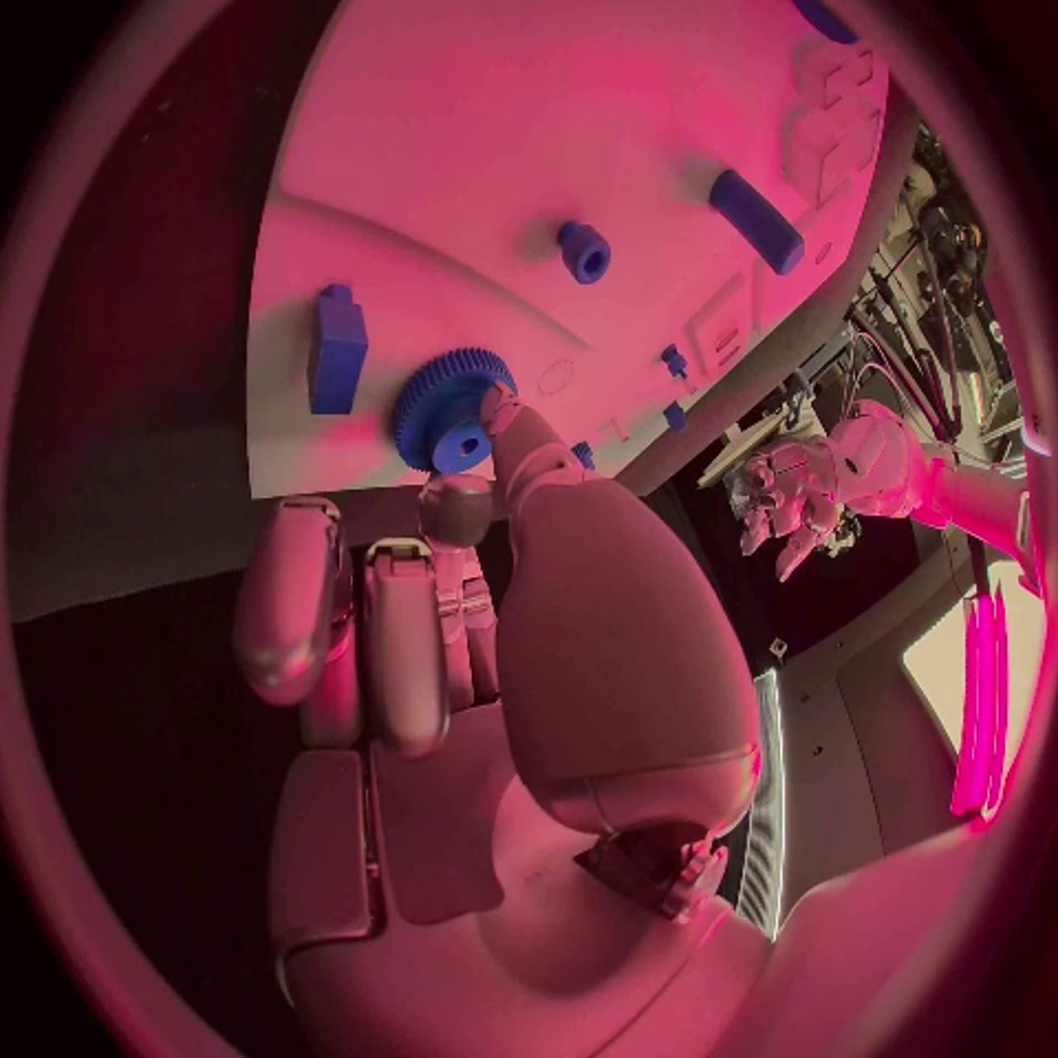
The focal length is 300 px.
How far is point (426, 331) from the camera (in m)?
0.096
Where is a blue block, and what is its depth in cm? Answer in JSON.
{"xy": [338, 347], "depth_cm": 5.7}
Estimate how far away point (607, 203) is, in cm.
7.0
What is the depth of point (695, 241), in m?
0.093
